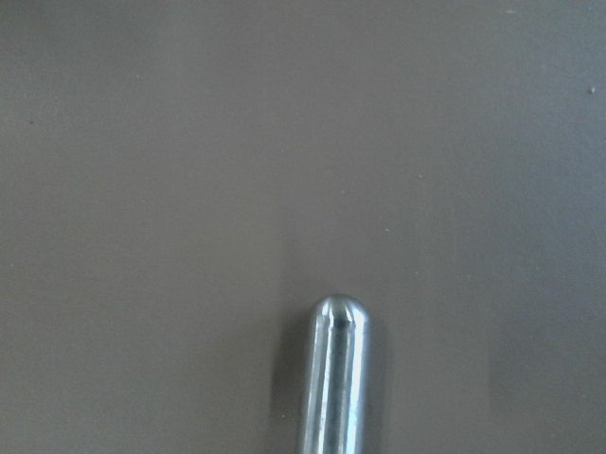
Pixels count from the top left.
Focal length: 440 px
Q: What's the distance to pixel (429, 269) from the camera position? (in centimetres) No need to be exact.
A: 18 cm.
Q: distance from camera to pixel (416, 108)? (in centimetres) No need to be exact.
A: 19 cm.
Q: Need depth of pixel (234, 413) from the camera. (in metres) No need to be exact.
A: 0.18 m.
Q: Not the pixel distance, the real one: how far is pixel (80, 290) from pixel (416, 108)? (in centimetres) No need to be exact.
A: 16 cm.
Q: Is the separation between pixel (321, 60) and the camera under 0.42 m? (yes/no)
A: Yes.
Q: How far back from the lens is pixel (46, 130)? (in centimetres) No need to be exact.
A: 19 cm.
